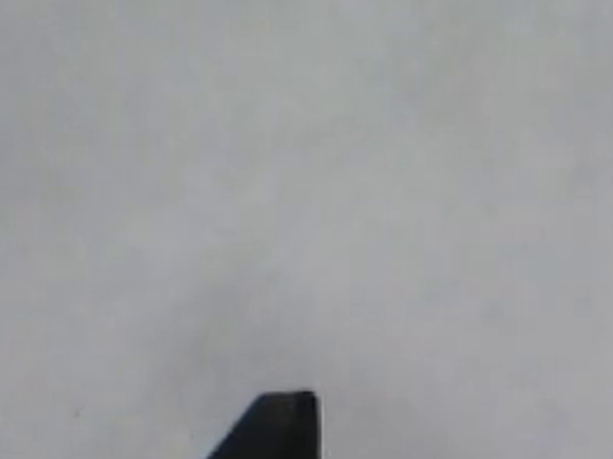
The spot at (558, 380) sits 32 cm from the camera.
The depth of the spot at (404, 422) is 33 cm.
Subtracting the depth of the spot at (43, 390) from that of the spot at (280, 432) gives -24 cm.
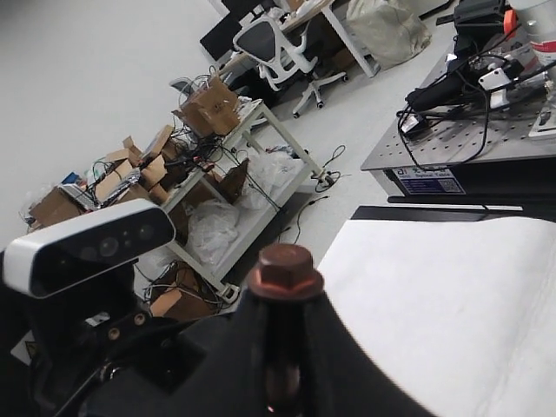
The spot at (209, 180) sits 255 cm from the camera.
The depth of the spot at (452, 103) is 70 cm.
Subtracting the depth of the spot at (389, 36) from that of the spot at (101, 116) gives 84 cm.
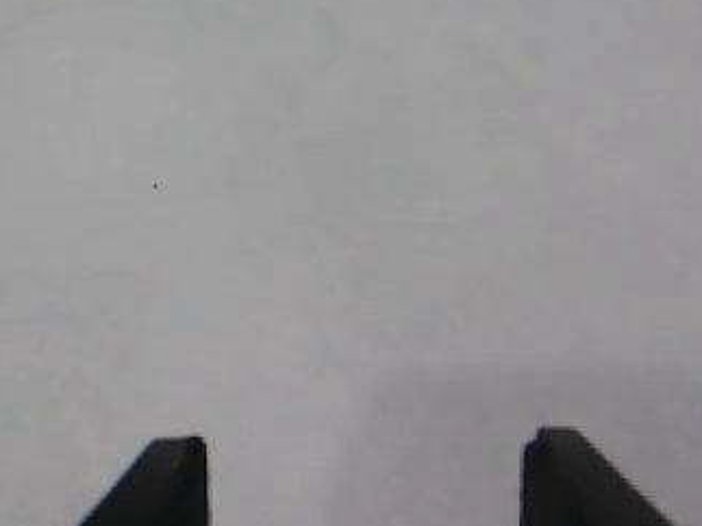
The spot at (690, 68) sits 29 cm from the camera.
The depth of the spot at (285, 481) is 22 cm.
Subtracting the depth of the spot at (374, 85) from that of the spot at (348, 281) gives -4 cm.
